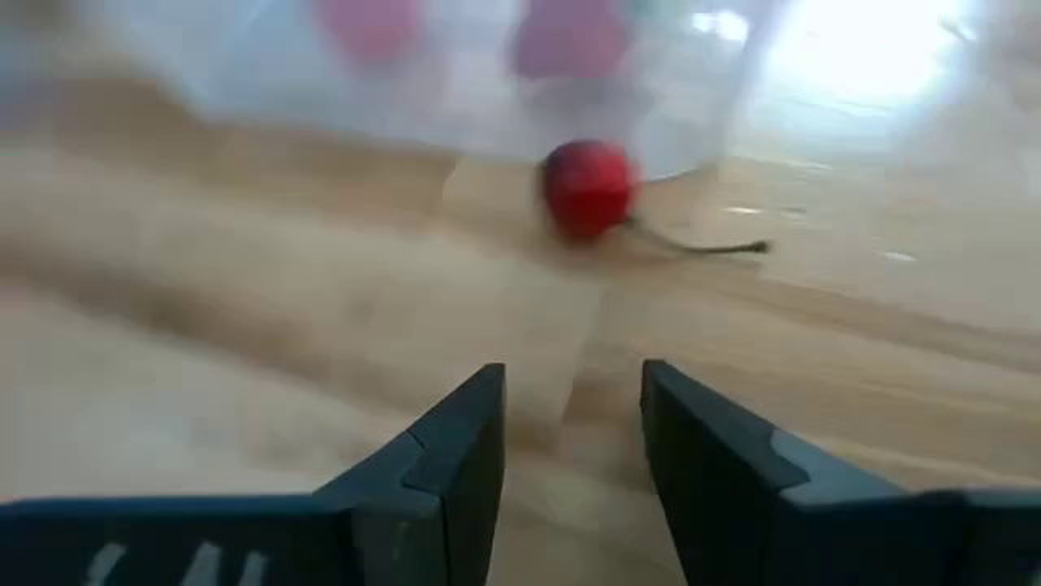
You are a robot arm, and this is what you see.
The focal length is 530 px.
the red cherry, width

A gripper closing on the red cherry needs an opening of about 24 mm.

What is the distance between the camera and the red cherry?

In this image, the depth of the red cherry is roughly 127 mm.

